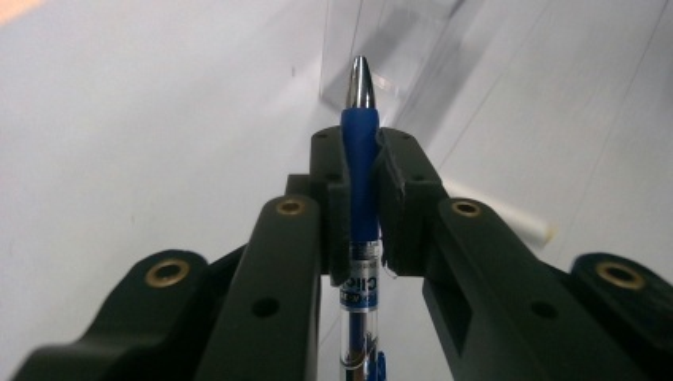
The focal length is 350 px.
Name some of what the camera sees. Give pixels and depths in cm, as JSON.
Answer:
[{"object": "blue pen", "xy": [361, 151], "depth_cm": 10.7}]

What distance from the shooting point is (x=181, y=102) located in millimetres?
229

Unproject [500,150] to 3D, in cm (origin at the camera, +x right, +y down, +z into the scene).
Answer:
(11.6, -2.9, 24.2)

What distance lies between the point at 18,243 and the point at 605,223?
35.3 centimetres

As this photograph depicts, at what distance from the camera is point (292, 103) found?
9.36 inches

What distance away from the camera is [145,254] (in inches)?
7.40

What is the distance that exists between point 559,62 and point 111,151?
34.2 cm

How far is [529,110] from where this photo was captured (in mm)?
260

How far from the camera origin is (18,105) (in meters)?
0.214

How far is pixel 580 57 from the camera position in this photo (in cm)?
29.0

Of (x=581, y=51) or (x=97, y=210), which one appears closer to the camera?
(x=97, y=210)

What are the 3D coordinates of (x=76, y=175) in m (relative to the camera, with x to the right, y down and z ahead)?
(-0.153, -0.009, 0.201)

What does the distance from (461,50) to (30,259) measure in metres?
0.317

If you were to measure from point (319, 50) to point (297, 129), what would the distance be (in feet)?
0.239

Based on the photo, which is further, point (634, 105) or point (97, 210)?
point (634, 105)

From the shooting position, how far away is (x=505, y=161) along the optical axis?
239 mm

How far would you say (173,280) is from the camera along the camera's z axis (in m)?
0.062

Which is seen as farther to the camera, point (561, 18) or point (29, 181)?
point (561, 18)
